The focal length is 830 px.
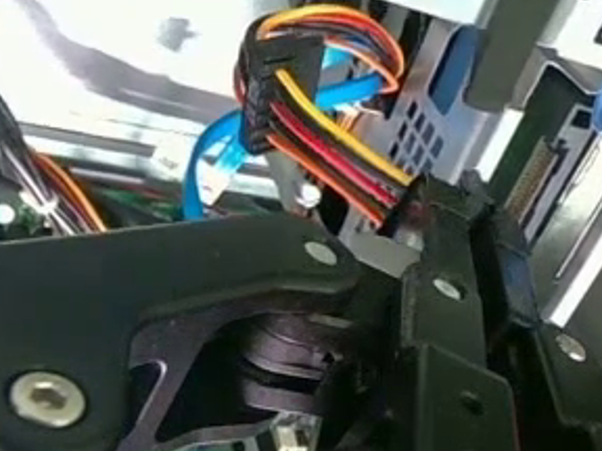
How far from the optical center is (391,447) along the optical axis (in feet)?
0.28

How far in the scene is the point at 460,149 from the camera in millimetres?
200

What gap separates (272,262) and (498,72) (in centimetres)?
6.4

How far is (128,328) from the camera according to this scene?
8.6cm

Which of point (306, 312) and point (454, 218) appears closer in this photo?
point (306, 312)

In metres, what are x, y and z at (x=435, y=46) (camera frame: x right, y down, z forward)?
(0.036, -0.047, 0.219)

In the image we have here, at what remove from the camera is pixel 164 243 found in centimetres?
10.2

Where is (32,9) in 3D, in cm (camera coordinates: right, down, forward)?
(-9.0, -7.3, 29.6)

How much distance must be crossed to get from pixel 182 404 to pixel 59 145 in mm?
233

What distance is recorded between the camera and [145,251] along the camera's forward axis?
3.88 inches

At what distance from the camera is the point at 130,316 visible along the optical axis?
88mm

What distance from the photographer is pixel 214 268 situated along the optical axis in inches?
3.98

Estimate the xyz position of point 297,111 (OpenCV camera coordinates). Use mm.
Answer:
(0, -22, 166)

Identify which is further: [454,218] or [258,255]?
[454,218]

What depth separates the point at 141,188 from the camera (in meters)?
0.33

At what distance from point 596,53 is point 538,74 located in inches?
1.13

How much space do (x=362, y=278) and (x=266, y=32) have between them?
0.07 metres

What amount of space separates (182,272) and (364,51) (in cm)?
11.9

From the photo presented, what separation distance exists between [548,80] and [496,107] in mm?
37

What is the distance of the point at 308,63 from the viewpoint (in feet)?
0.59
